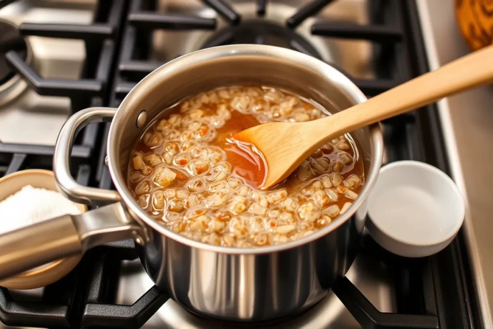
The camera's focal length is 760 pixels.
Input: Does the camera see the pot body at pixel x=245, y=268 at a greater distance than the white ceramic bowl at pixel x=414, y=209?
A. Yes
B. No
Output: B
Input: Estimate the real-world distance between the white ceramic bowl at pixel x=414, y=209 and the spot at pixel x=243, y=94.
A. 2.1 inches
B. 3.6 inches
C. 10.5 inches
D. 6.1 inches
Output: D
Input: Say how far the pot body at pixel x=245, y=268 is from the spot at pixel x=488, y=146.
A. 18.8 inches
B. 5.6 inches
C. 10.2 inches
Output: C
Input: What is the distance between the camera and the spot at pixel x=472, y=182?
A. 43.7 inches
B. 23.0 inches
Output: B
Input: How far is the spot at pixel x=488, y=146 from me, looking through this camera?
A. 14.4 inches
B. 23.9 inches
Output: B
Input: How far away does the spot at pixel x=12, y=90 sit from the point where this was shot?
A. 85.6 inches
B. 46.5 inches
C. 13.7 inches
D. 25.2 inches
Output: D
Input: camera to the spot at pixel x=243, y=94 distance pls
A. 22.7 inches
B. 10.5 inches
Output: A
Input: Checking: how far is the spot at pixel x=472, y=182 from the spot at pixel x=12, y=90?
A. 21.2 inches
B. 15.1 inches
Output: B
